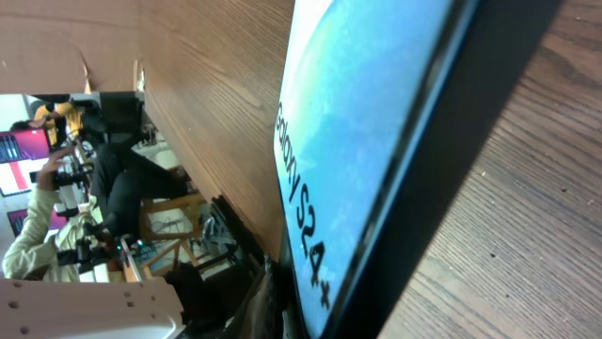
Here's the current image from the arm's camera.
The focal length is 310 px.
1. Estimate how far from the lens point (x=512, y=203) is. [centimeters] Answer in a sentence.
Measured from the camera, point (x=512, y=203) is 19.3 cm away.
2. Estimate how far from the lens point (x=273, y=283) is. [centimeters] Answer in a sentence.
Measured from the camera, point (x=273, y=283) is 7.8 cm away.
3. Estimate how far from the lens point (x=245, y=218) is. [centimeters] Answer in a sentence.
Measured from the camera, point (x=245, y=218) is 47.6 cm away.
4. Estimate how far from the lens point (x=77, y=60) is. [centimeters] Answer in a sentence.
Measured from the camera, point (x=77, y=60) is 62.6 cm away.
